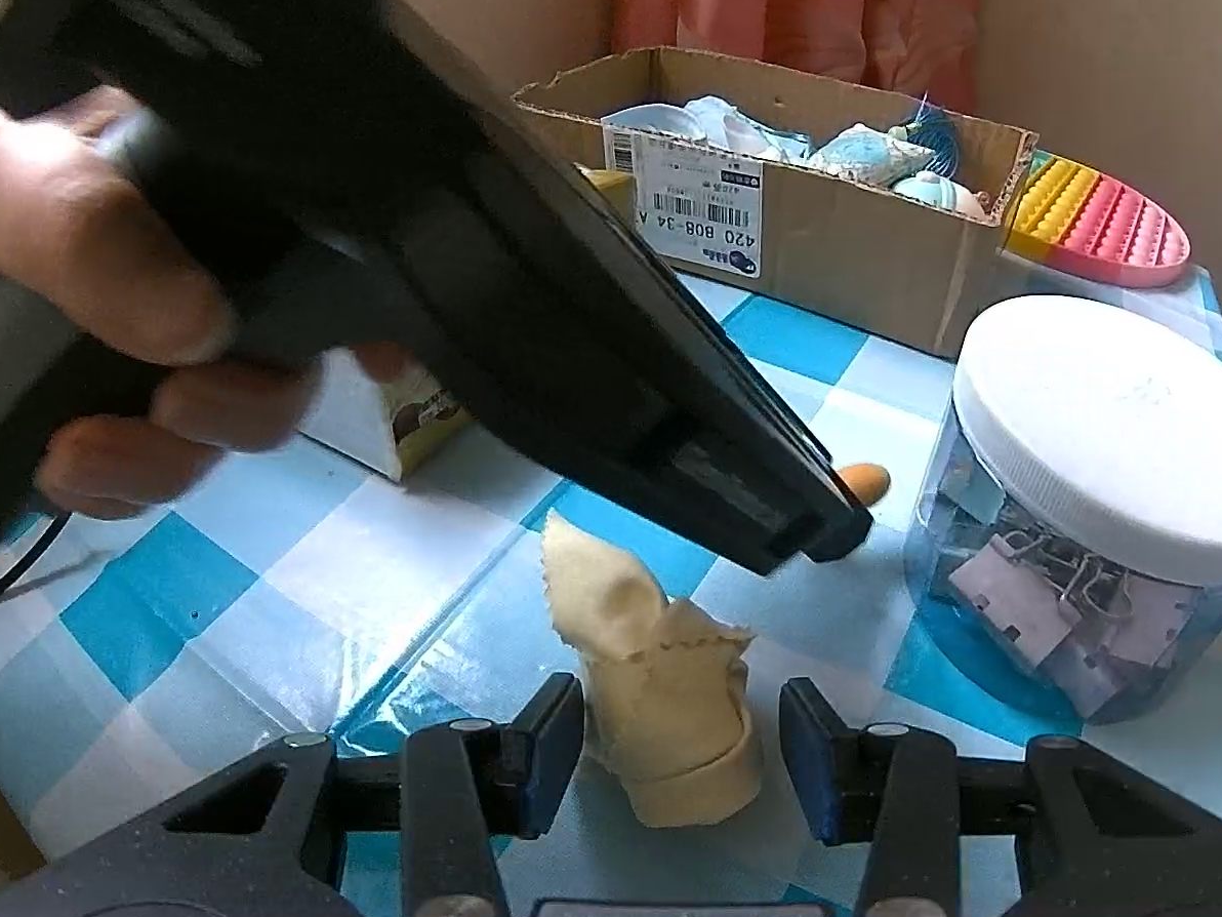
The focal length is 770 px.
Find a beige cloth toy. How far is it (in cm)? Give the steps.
Position in the image: (671, 728)
Edges: (584, 682), (751, 633)
Span in the image = √((751 − 584)² + (682 − 633)²) = 174 px
Actual span ≈ 3.0 cm
Distance = focal length × actual span ÷ span in the image = 770 × 3.0 ÷ 174 = 13.3 cm
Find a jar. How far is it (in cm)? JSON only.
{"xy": [1110, 492], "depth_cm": 13.8}
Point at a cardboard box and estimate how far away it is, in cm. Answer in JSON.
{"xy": [877, 261], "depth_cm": 27.8}
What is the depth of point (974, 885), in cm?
14.2
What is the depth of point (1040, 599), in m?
0.165
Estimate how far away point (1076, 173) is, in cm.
46.9
